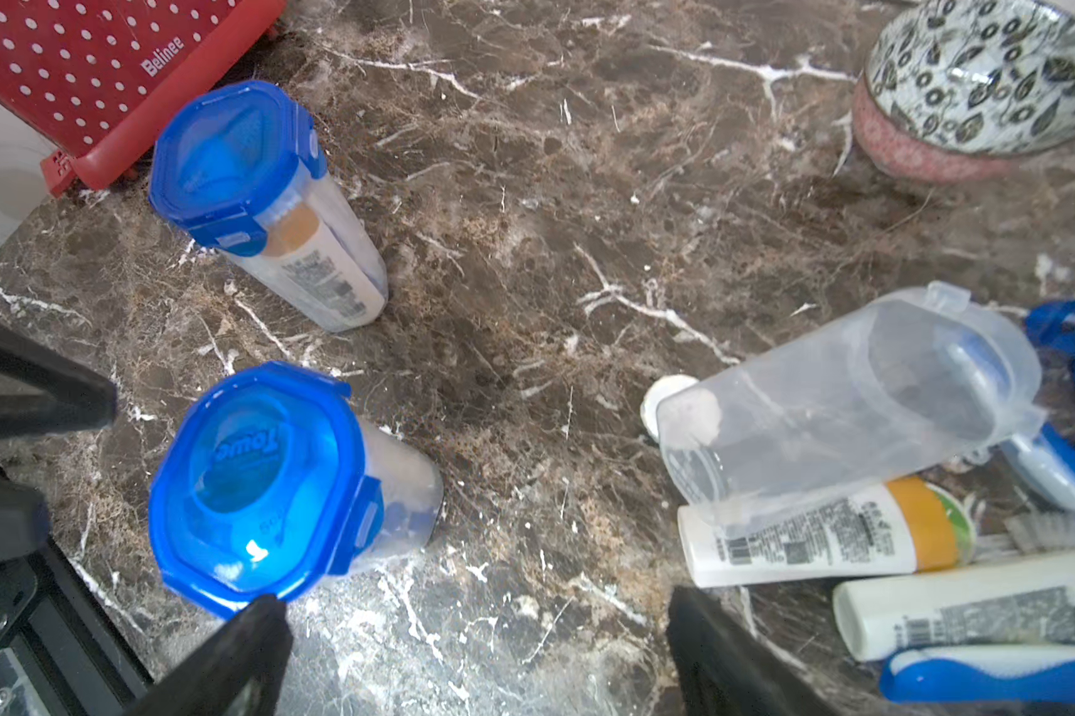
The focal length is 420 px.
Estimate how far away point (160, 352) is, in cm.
37.2
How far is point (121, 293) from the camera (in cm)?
40.3
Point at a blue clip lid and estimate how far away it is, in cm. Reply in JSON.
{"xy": [263, 500], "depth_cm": 15.3}
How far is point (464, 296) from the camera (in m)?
0.331
